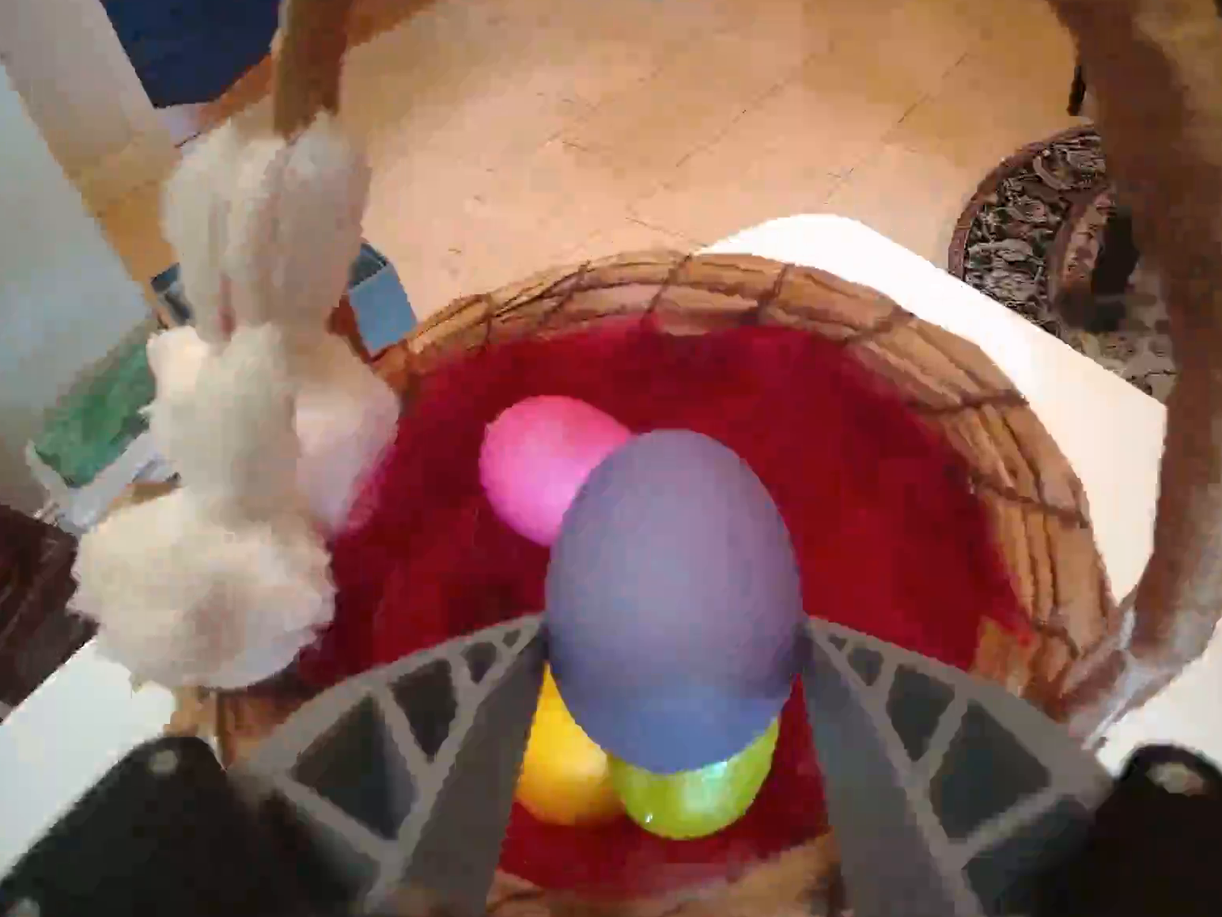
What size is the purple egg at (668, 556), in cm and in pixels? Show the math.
True span ≈ 5.3 cm
Endpoints: (656, 431), (690, 769)
Span in pixels = sqrt((690 - 656)^2 + (769 - 431)^2) = 340 px
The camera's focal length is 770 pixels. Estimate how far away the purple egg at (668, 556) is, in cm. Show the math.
Depth = focal length * true span / span in pixels = 770 * 5.3 / 340 = 12.0 cm
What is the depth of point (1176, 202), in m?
0.071
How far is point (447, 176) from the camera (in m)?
2.058
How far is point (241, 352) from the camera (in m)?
0.144
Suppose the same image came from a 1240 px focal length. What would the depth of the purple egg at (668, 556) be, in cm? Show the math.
Depth = focal length * true span / span in pixels = 1240 * 5.3 / 340 = 19.3 cm
